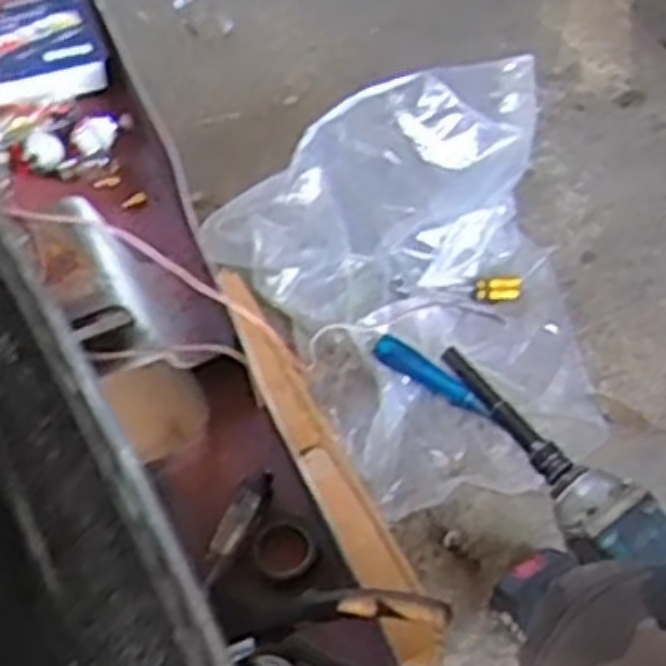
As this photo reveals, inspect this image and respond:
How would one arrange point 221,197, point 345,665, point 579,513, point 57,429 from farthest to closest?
point 221,197, point 579,513, point 345,665, point 57,429

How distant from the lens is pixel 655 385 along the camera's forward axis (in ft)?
3.330

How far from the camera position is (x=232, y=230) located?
3.480 feet

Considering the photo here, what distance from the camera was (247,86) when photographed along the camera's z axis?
123.8 cm

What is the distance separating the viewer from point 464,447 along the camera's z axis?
981 mm

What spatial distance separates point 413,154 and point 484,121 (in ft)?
0.239

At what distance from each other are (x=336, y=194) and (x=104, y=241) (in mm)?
359

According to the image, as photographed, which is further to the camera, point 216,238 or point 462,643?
point 216,238

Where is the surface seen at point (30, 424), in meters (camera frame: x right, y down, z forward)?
(-0.043, 0.013, 0.149)

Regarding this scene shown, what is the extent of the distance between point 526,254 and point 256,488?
0.476 m

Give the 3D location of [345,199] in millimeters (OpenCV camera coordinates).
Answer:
(13, -129, 1043)

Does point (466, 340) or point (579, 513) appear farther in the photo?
point (466, 340)

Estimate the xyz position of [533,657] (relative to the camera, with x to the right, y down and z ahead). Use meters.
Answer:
(0.095, 0.154, 0.490)

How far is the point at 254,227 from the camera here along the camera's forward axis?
1.027 metres

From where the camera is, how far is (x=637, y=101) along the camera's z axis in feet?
3.997

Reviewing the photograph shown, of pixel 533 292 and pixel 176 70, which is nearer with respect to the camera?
pixel 533 292

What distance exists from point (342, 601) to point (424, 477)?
32.9 centimetres

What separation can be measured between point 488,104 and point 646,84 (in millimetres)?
315

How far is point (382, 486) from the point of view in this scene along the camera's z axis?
90.0cm

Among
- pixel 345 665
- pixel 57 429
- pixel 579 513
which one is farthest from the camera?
pixel 579 513

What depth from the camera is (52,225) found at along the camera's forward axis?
0.712 meters

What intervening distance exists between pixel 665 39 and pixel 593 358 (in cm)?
40.6

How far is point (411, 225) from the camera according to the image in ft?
3.472
